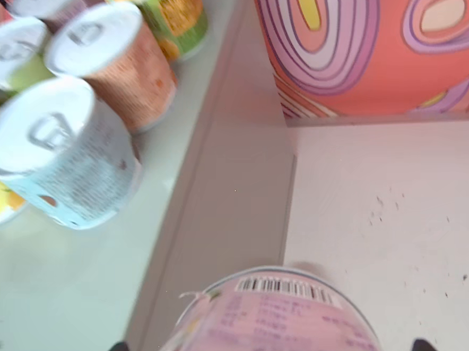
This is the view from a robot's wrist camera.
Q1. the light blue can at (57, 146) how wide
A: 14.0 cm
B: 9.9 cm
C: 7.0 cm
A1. B

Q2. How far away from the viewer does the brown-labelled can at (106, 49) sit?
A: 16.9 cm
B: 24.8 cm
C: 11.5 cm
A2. B

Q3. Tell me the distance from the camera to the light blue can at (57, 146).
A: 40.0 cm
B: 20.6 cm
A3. B

